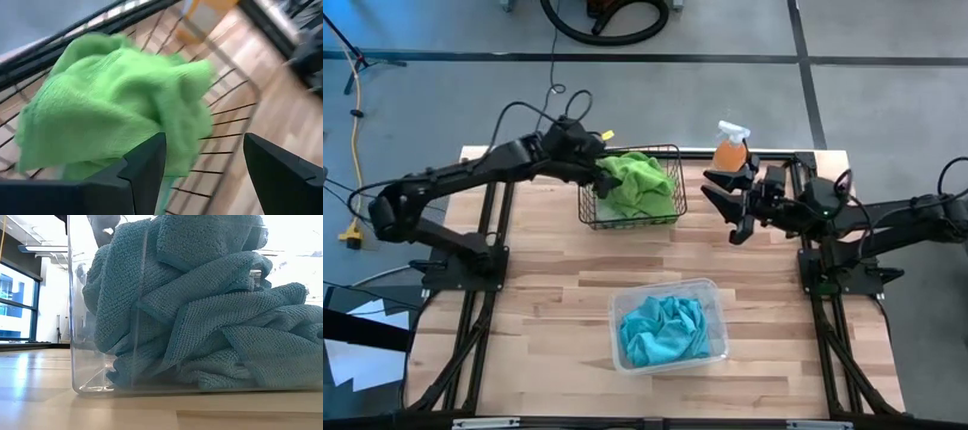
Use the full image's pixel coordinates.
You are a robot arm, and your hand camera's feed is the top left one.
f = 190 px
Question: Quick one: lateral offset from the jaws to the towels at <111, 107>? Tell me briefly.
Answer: From here, 7 cm left.

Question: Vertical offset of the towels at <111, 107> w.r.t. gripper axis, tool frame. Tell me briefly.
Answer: Just 1 cm up.

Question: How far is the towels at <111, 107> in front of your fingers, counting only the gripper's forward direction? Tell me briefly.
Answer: 3 cm.

